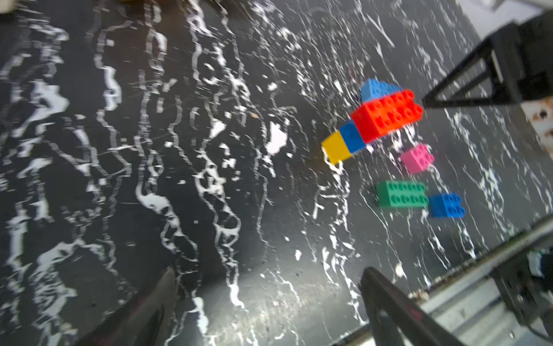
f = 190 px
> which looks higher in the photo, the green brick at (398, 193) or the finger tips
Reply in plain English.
In the photo, the green brick at (398, 193) appears higher than the finger tips.
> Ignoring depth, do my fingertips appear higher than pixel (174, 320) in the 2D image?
Yes.
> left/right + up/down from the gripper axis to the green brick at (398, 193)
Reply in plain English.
The gripper should go 16.9 centimetres right and 5.5 centimetres down.
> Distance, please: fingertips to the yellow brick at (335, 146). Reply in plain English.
18.7 centimetres from the fingertips.
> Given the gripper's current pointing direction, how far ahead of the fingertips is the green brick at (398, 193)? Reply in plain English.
15.1 centimetres from the fingertips.
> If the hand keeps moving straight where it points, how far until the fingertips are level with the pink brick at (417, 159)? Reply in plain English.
Looks like 19.6 centimetres.
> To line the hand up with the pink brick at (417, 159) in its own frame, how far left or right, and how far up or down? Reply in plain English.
Aligning the claw with the pink brick at (417, 159) in the gripper's frame takes 21.6 centimetres right and 2.8 centimetres down.
